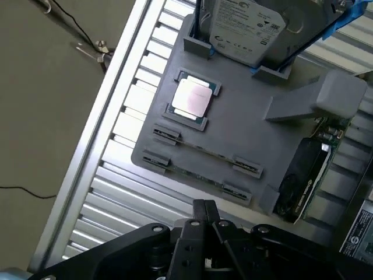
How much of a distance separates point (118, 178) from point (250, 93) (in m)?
0.209

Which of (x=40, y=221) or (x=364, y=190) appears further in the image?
(x=40, y=221)

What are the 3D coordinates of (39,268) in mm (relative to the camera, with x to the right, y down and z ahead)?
(-204, 176, 316)

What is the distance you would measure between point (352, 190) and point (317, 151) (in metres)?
0.136

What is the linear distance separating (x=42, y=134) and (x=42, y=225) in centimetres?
48.7

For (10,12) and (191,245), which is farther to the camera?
(10,12)

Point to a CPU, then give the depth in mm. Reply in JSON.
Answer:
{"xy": [192, 98], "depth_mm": 283}

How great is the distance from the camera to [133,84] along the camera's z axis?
1.012ft

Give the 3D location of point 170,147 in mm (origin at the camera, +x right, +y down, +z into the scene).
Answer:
(-20, 6, 301)

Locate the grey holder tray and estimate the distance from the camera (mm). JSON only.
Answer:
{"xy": [251, 110], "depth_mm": 297}

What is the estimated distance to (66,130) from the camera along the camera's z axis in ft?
3.885

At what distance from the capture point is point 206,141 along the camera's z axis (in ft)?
0.984

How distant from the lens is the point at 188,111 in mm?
284

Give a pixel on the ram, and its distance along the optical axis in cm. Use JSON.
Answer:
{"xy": [195, 173], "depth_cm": 29.9}

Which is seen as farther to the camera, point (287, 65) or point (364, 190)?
point (364, 190)

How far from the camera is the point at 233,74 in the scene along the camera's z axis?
29.5 centimetres

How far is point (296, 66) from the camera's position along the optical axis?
29.4cm

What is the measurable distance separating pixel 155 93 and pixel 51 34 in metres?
1.198

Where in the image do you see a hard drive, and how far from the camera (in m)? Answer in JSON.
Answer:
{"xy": [247, 26], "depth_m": 0.206}

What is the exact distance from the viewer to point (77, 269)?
7.4cm

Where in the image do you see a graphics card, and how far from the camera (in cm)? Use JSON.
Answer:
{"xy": [304, 181], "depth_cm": 23.1}

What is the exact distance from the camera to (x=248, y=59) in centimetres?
27.1
